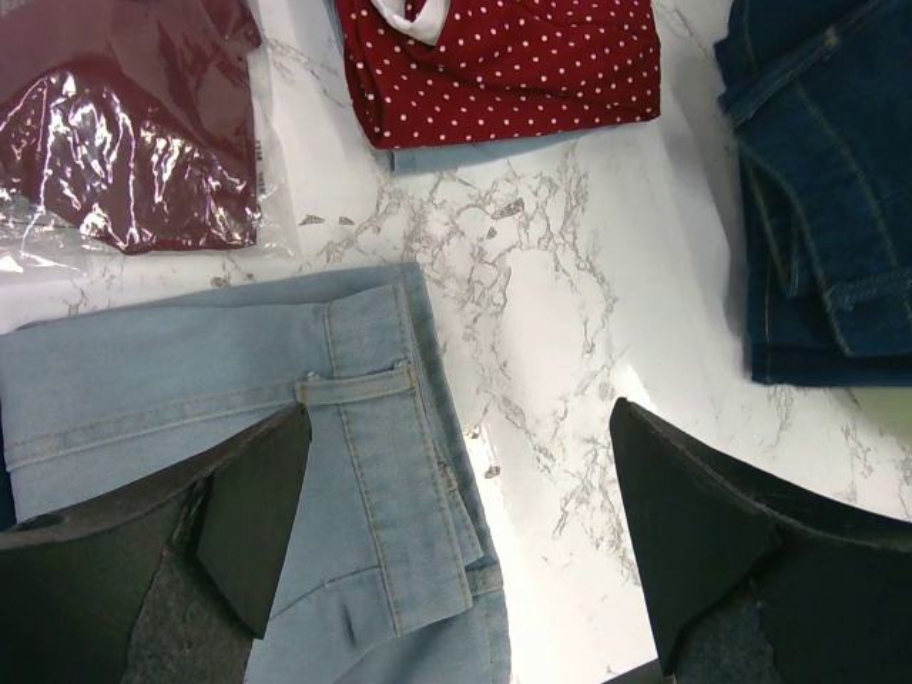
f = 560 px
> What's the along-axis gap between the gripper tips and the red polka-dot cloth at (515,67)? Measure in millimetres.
253 mm
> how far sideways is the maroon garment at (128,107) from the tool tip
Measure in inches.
Left by 6.4 in
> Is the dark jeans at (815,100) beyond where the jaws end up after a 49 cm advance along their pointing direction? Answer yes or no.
No
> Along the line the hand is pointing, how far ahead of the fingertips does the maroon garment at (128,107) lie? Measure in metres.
0.182 m
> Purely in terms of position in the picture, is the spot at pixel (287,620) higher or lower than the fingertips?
Lower
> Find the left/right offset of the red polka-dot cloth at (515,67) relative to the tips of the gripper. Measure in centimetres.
Right by 3.2 cm
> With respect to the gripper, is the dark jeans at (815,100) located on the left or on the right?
Right
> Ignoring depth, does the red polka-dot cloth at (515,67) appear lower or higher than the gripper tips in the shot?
Higher
